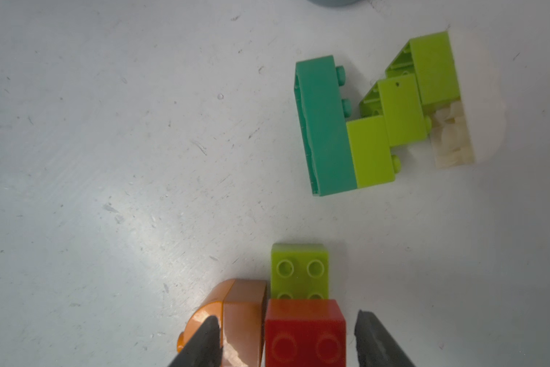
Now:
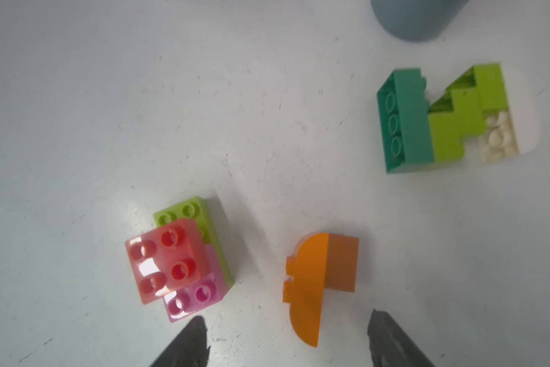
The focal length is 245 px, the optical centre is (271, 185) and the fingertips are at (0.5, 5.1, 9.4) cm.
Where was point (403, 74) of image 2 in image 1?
[310, 68]
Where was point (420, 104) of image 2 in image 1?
[335, 109]
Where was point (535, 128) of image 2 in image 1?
[495, 121]
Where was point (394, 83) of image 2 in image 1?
[299, 84]
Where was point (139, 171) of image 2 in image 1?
[4, 231]
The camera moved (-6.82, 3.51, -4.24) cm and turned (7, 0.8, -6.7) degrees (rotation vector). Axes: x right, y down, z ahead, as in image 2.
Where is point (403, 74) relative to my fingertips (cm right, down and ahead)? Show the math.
Match in image 1: (310, 68)
Lens distortion: small
With the camera's turn undone = (310, 68) rotated by (-7, -0.8, 6.7) degrees = (316, 108)
Parallax in x = 316 - 403 = -87 px
Pixels from centre = 316 - 271 = 45 px
Depth = (focal length * move right - pixels from centre * move ahead) / parallax = (245 * (-6.82) - 45 * (-4.24)) / (-87) = (-1670.9 - (-190.8)) / (-87) = -1480.1 / (-87) = 17.0 cm
Right of the camera: about 9.1 cm
Down from the camera: about -7.2 cm
From the fingertips = (right, down, depth) - fingertips = (9.1, -7.2, 17.0) - (0.5, 5.1, 9.4) = (8.6, -12.3, 7.6) cm
If I closed now, would that point be between the fingertips? no
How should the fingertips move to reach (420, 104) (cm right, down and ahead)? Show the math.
Match in image 1: (335, 109)
Lens distortion: small
With the camera's turn undone = (335, 109) rotated by (-7, -0.8, 6.7) degrees = (336, 148)
Parallax in x = 336 - 420 = -84 px
Pixels from centre = 336 - 271 = 65 px
Depth = (focal length * move right - pixels from centre * move ahead) / parallax = (245 * (-6.82) - 65 * (-4.24)) / (-84) = (-1670.9 - (-275.6)) / (-84) = -1395.3 / (-84) = 16.6 cm
Right of the camera: about 10.1 cm
Down from the camera: about -5.1 cm
From the fingertips = (right, down, depth) - fingertips = (10.1, -5.1, 16.6) - (0.5, 5.1, 9.4) = (9.6, -10.2, 7.2) cm
If I closed now, would that point be between the fingertips? no
